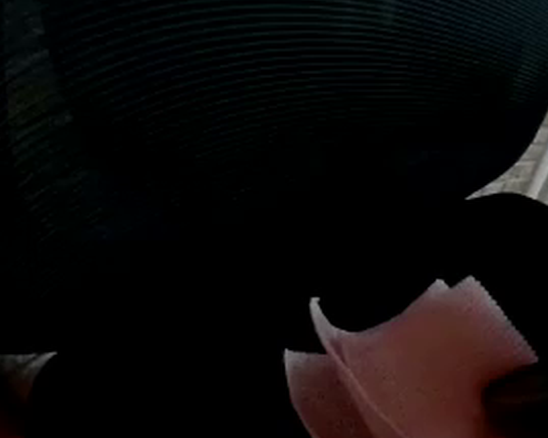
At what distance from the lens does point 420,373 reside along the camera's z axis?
101 mm

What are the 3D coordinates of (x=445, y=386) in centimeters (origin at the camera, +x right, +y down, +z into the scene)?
(6.5, 6.4, 9.6)

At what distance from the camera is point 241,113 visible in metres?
0.164

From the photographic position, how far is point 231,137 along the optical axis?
0.168 metres

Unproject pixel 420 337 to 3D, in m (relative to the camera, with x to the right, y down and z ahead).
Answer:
(0.057, 0.046, 0.108)

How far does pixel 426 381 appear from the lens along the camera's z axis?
9.8 cm

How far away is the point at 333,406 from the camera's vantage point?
106mm

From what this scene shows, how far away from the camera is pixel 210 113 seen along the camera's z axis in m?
0.157

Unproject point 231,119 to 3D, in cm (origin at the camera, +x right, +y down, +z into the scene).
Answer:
(-2.1, -4.8, 16.4)

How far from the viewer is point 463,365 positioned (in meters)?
0.097

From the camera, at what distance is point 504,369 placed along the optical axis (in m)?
0.090

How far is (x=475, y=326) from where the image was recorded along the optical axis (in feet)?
0.334
